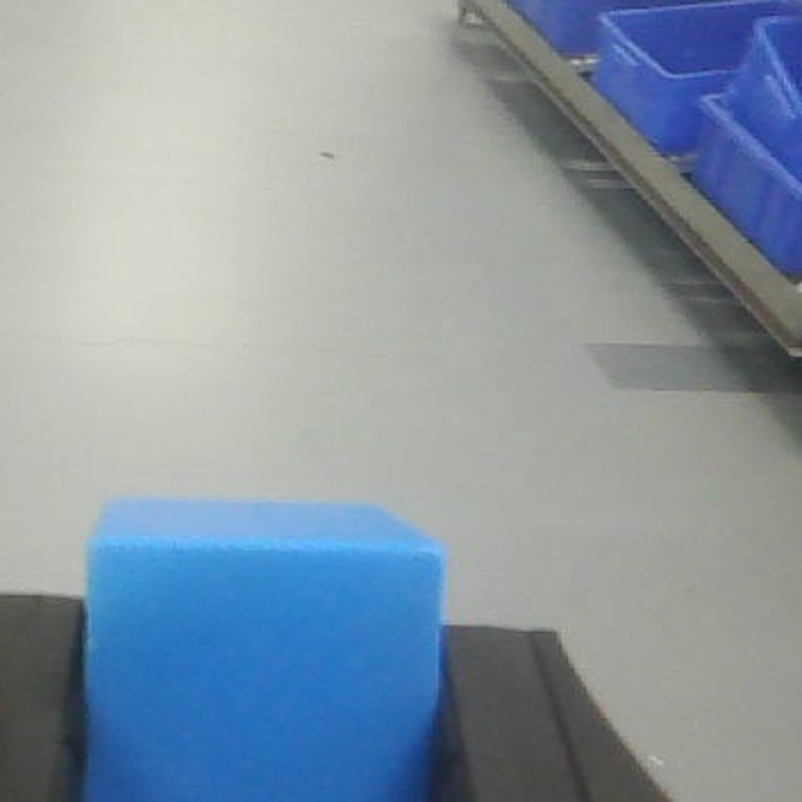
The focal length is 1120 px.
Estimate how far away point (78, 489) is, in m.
1.511
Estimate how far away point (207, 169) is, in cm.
227.6
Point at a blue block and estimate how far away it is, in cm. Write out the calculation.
Position in the image: (264, 653)
Edges: (87, 696), (437, 696)
Size in the image = 437 - 87 = 350 px
Actual size ≈ 3.6 cm
Depth = focal length · actual size / size in the image = 1120 · 3.6 / 350 = 11.5 cm
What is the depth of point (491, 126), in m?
2.657
